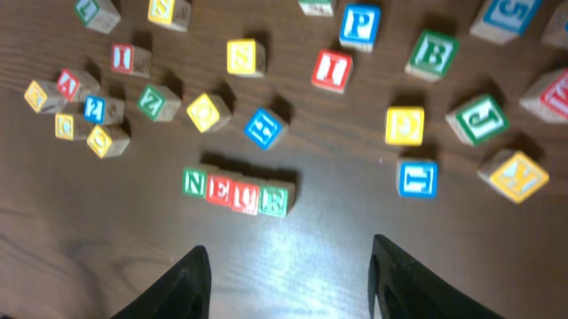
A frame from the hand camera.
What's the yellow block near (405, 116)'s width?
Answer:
In reality, the yellow block near (405, 116) is 3.0 cm wide.
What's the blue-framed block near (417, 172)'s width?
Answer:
In reality, the blue-framed block near (417, 172) is 3.2 cm wide.
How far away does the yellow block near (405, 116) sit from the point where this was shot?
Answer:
The yellow block near (405, 116) lies at roughly 24.8 cm from the camera.
